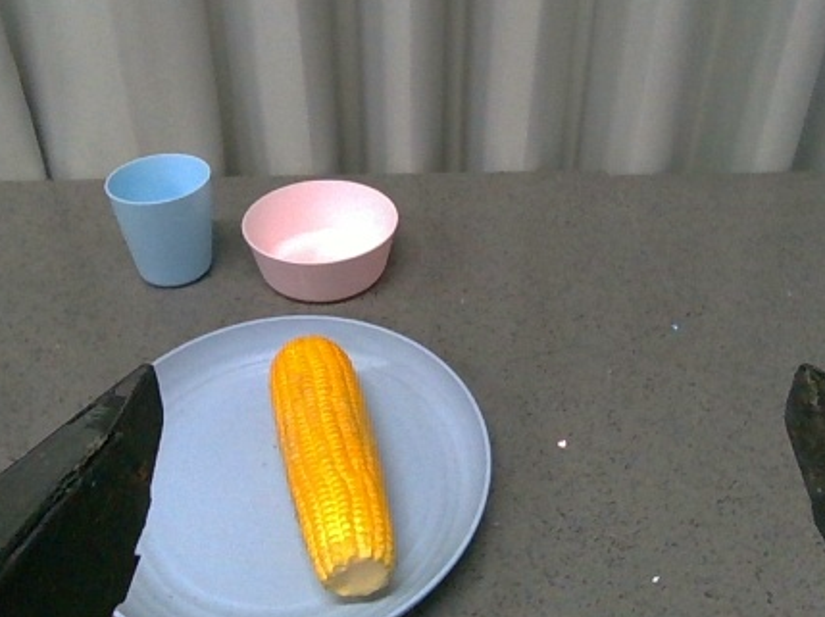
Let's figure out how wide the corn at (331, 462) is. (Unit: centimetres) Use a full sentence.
A grasp on the corn at (331, 462) requires a jaw opening of about 4.8 centimeters.
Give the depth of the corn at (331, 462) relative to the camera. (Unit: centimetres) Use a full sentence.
The z-distance from the camera to the corn at (331, 462) is 37.8 centimeters.
